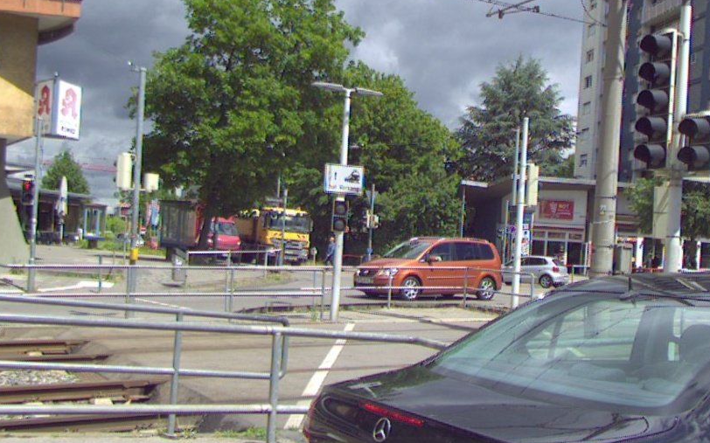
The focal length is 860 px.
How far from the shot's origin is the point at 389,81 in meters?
67.0

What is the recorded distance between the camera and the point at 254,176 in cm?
3287

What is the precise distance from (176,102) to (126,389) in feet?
74.2

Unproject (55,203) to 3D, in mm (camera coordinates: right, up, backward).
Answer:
(-17110, 972, -48799)

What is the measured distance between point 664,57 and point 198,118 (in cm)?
2346

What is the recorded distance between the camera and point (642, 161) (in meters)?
8.97

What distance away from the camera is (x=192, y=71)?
3072 cm

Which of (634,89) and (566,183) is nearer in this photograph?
(634,89)

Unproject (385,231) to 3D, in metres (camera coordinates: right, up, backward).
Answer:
(2.09, -0.71, -61.54)

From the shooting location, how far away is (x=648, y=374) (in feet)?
13.8

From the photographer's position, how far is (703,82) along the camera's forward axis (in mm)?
75253

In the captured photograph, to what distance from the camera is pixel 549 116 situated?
79.5 metres

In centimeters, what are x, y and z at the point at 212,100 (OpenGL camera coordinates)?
(-534, 435, -3229)

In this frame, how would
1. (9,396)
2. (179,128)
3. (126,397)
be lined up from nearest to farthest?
(9,396) → (126,397) → (179,128)

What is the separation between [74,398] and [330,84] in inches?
1038

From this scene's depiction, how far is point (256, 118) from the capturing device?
2966 cm

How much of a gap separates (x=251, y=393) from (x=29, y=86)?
1940 cm

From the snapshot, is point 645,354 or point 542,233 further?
point 542,233

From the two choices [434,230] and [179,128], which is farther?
[434,230]

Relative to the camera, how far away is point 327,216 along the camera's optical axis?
69956mm

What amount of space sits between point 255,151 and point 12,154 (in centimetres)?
818

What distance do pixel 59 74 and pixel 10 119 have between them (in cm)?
196

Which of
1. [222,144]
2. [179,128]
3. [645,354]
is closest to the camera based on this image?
[645,354]
